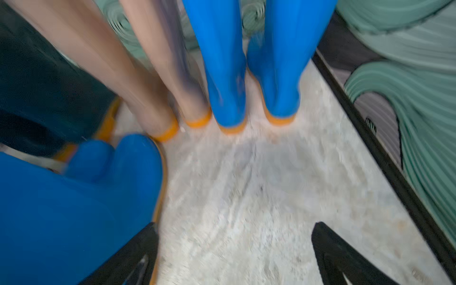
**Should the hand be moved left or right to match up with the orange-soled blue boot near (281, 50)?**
right

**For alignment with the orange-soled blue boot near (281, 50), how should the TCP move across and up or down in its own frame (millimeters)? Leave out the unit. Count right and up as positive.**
(58, 93)

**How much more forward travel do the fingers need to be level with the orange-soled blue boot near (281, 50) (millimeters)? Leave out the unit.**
157

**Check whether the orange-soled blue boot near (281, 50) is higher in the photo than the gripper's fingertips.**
yes

